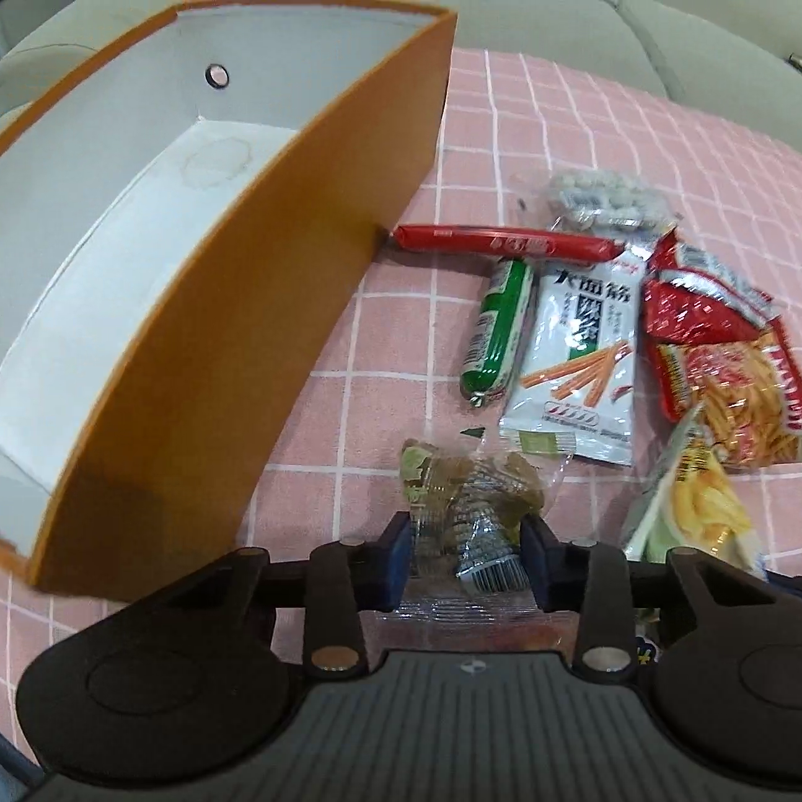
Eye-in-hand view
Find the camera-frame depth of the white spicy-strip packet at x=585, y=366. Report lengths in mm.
218 mm.
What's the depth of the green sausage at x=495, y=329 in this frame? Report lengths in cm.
20.5 cm.
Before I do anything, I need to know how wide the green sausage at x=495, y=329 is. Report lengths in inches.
0.8 in.
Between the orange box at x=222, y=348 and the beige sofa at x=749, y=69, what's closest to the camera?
The orange box.
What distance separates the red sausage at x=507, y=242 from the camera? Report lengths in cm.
21.8 cm.
